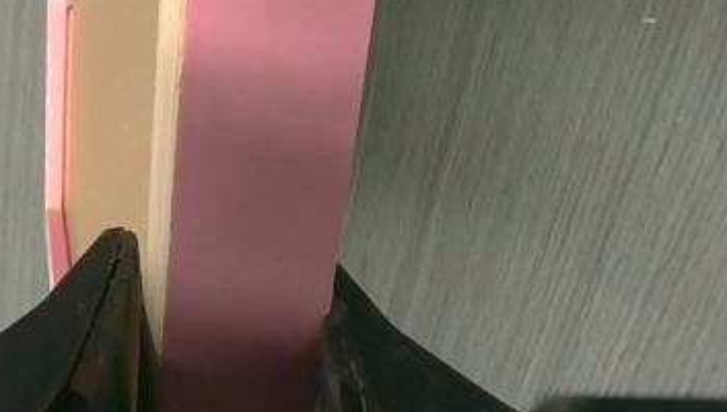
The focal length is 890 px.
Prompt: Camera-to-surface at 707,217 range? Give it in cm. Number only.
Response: 30.5

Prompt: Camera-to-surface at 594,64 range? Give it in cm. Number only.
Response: 30.6

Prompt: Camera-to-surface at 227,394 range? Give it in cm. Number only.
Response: 11.1

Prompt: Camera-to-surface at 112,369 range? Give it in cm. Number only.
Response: 10.0

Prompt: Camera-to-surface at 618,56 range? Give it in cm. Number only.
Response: 30.2

